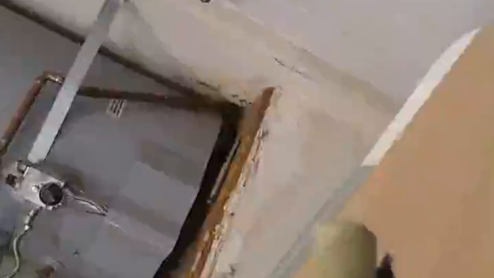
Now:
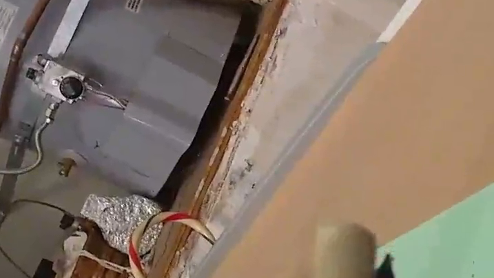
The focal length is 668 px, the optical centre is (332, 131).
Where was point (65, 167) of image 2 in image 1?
[44, 275]
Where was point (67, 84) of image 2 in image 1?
[46, 190]
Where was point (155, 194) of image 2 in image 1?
out of view
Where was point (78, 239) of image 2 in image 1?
out of view
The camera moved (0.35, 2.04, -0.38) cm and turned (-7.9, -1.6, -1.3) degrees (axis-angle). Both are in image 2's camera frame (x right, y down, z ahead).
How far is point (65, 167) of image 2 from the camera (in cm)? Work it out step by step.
Match in image 1: (44, 275)
Lens distortion: too large to triangulate
Estimated depth ~ 179.0 cm
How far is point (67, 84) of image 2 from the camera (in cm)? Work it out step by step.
Match in image 1: (46, 190)
Lens distortion: too large to triangulate
Estimated depth ~ 158.1 cm
